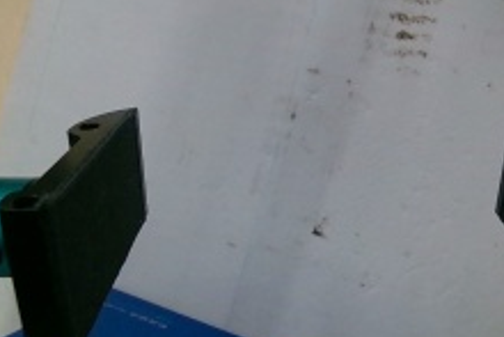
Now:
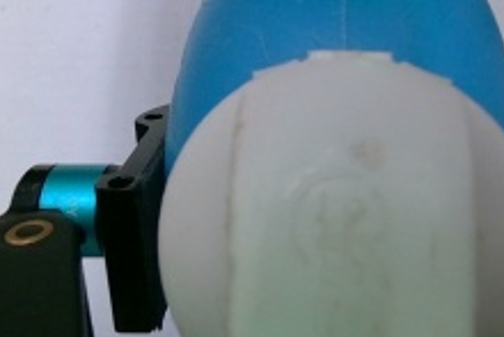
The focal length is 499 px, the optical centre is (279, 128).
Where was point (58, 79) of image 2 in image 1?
out of view
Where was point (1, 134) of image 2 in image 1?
[100, 24]
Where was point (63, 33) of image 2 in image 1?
out of view
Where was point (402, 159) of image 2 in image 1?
out of view
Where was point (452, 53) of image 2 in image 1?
out of view
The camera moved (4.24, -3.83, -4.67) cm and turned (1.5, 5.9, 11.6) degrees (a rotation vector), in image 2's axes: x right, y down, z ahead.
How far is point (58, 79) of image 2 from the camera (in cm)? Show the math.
Match in image 1: out of view, so can't triangulate
Estimated depth ~ 38.0 cm
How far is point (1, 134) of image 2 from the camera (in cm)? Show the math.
Match in image 1: (100, 24)
Lens distortion: small
Corrected for the turn = (100, 24) rotated by (-1.5, -5.9, -11.6) degrees = (24, 78)
Disparity in y = 78 - 134 = -56 px
Pixels from centre = 78 - 128 = -50 px
Depth = (focal length * move down - pixels from centre * move ahead) / disparity = (499 * (-3.83) - (-50) * (-4.67)) / (-56) = (-1911.17 - 233.5) / (-56) = -2144.67 / (-56) = 38.3 cm
